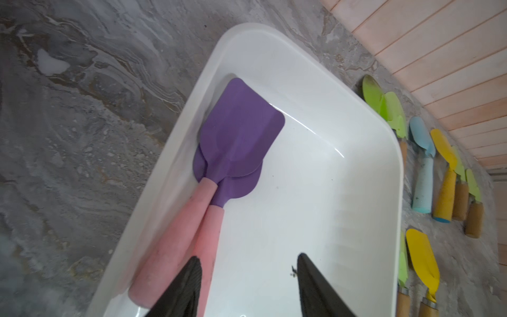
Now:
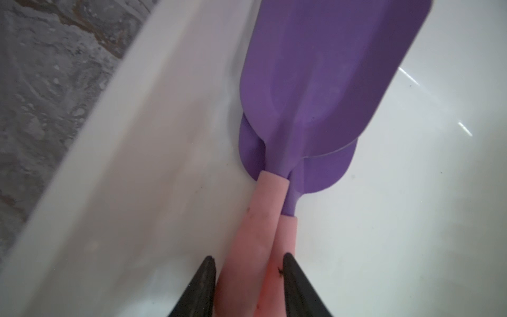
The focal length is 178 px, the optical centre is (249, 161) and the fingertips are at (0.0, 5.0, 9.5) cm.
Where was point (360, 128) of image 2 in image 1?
[259, 163]
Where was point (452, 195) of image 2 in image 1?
[338, 193]
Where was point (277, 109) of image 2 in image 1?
[218, 148]
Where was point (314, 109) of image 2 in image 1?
[236, 153]
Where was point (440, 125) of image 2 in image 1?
[325, 152]
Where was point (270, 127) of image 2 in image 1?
[213, 157]
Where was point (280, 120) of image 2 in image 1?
[218, 154]
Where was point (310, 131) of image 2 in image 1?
[233, 163]
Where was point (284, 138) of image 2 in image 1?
[218, 163]
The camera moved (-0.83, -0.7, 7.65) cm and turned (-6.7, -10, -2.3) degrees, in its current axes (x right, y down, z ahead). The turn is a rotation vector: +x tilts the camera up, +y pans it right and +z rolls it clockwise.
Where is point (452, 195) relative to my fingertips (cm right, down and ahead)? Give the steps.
In image 1: (338, 193)
Lens distortion: small
With the camera's turn undone = (338, 193) rotated by (6.7, 10, 2.3) degrees = (378, 179)
Disparity in x = 378 − 452 = -74 px
Pixels from centre = 378 − 249 = 129 px
Depth = (focal length × move right − pixels from centre × move ahead) ÷ disparity = (178 × (-0.83) − 129 × 7.65) ÷ (-74) = (-147.74 − 986.85) ÷ (-74) = -1134.59 ÷ (-74) = 15.3 cm
Right of the camera ≈ 17.6 cm
Down from the camera ≈ 2.7 cm
From the fingertips = (right, down, depth) − fingertips = (17.6, 2.7, 15.3) − (0.0, 5.0, 9.5) = (17.6, -2.3, 5.8) cm
Would the fingertips close on that exact spot? no
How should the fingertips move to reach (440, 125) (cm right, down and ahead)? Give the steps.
In image 1: (325, 152)
Lens distortion: small
With the camera's turn undone = (325, 152) rotated by (6.7, 10, 2.3) degrees = (367, 133)
Disparity in x = 367 − 440 = -73 px
Pixels from centre = 367 − 249 = 118 px
Depth = (focal length × move right − pixels from centre × move ahead) ÷ disparity = (178 × (-0.83) − 118 × 7.65) ÷ (-73) = (-147.74 − 902.7) ÷ (-73) = -1050.44 ÷ (-73) = 14.4 cm
Right of the camera = (x − centre x) × depth ÷ focal length = (440 − 249) × 14.4 ÷ 178 = 15.5 cm
Down from the camera = (y − centre y) × depth ÷ focal length = (125 − 161) × 14.4 ÷ 178 = -2.9 cm
From the fingertips = (right, down, depth) − fingertips = (15.5, -2.9, 14.4) − (0.0, 5.0, 9.5) = (15.5, -7.9, 4.9) cm
Would the fingertips close on that exact spot? no
